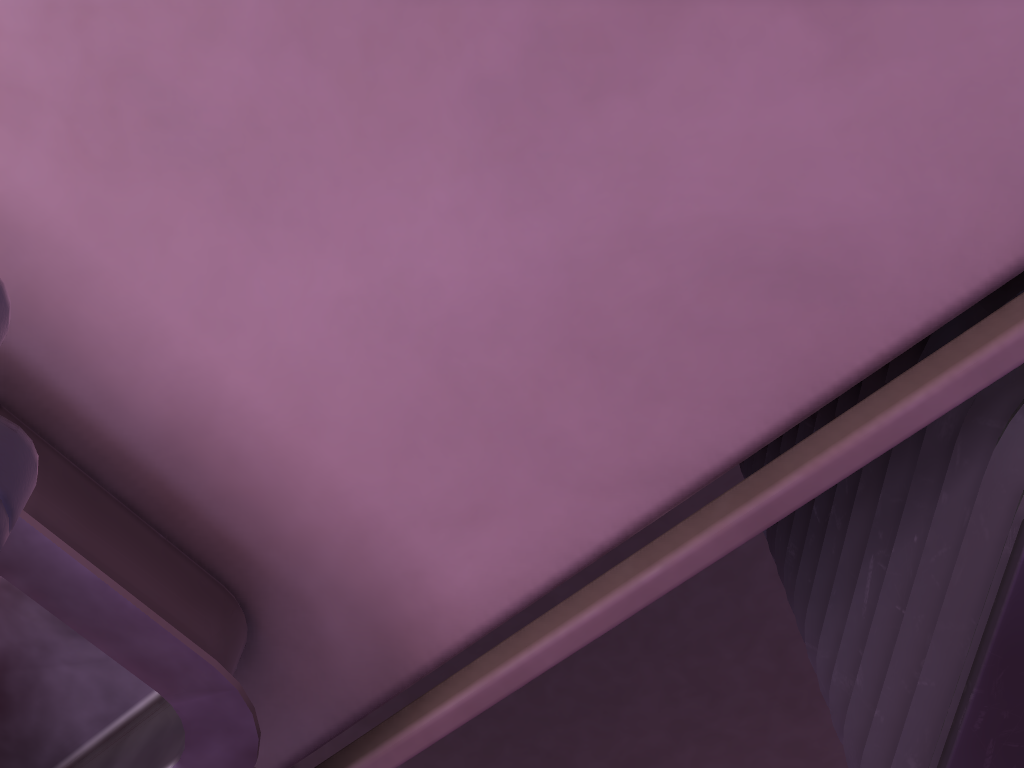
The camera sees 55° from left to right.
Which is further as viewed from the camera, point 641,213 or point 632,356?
point 632,356

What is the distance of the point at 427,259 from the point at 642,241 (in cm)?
9.4

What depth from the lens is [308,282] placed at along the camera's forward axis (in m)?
0.43

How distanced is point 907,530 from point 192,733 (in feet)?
1.38

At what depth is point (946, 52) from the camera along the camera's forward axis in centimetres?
38.5

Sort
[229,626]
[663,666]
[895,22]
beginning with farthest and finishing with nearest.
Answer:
[663,666] > [229,626] > [895,22]

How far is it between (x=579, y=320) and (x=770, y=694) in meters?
1.40

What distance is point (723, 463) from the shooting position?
473 millimetres

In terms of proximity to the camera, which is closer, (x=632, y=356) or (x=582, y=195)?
(x=582, y=195)

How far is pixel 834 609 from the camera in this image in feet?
2.33

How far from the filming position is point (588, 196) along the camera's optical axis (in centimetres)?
41.4

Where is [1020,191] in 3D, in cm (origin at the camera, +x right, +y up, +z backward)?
(21.3, 8.1, -40.9)

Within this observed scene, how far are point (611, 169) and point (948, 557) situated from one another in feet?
1.02

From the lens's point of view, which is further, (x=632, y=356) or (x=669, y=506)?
(x=669, y=506)

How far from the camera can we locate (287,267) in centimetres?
43.2

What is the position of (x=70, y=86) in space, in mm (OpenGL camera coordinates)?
(-181, 122, -400)

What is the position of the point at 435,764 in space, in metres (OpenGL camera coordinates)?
(-0.137, -0.683, -1.749)

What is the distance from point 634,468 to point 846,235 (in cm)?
14.5

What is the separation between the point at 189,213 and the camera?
42.2 cm

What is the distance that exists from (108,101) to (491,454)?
22.8 cm

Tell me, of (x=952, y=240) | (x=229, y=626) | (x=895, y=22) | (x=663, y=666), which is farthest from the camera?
(x=663, y=666)

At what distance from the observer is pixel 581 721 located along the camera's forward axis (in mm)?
1694

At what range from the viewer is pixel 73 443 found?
1.561ft
